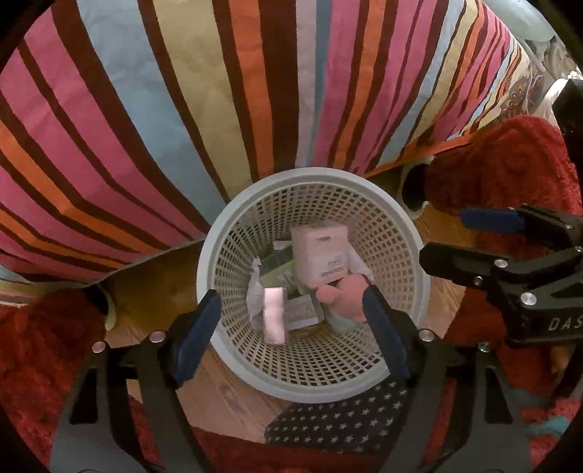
[INFO] extra depth of pixel column 255, row 163 over pixel column 129, row 187: 6 cm
[INFO] relative depth pixel column 221, row 364 wrt pixel column 387, row 398: 18 cm
[INFO] camera-to-pixel column 168, row 138 distance: 12 cm
[INFO] lens-to-pixel column 316, row 257 distance: 26 cm
